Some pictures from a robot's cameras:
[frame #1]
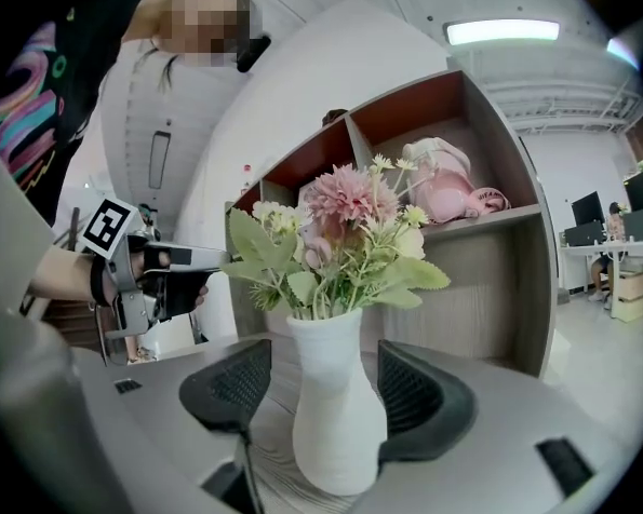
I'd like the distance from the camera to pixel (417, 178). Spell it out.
twenty-three centimetres
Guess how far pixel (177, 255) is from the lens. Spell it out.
fourteen centimetres
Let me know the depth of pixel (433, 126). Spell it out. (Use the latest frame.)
twenty-seven centimetres
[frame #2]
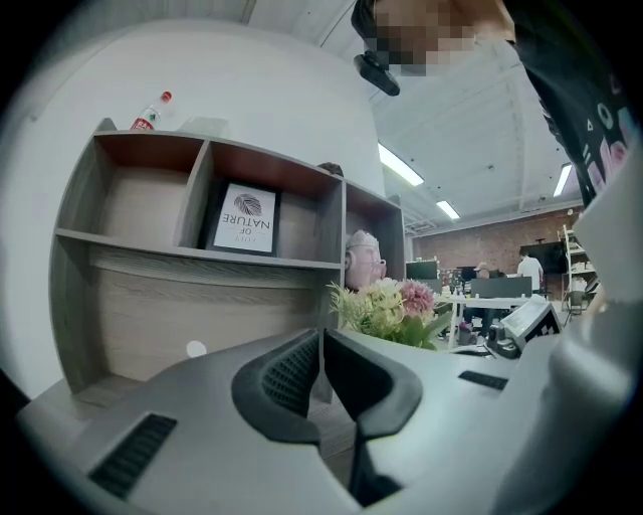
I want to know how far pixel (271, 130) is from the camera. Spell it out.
thirty-nine centimetres
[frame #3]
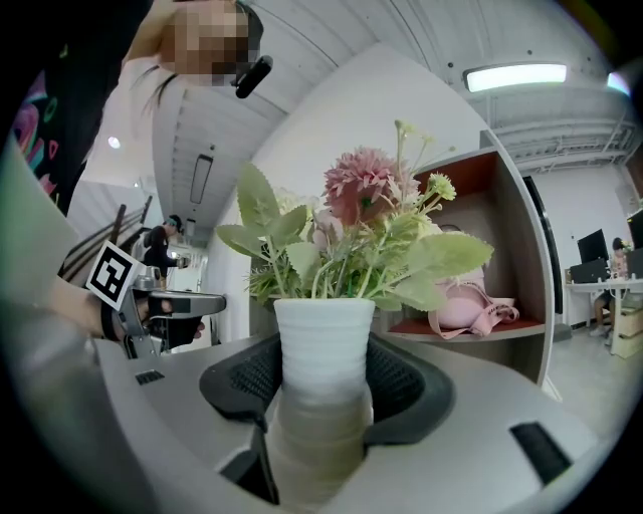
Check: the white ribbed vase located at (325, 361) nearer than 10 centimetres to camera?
yes
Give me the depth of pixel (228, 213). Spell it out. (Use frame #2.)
thirty-one centimetres
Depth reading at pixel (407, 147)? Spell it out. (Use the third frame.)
forty-five centimetres
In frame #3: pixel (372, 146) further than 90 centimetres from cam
no
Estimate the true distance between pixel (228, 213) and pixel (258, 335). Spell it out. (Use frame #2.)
thirty centimetres
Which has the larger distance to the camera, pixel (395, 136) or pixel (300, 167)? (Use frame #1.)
pixel (300, 167)
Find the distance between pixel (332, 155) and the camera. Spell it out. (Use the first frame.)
forty centimetres
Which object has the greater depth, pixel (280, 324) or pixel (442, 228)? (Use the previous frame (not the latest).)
pixel (442, 228)
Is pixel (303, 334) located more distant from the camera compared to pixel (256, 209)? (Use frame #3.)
no
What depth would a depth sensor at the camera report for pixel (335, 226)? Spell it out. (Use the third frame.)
ten centimetres
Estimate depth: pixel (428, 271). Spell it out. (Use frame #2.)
two hundred ten centimetres
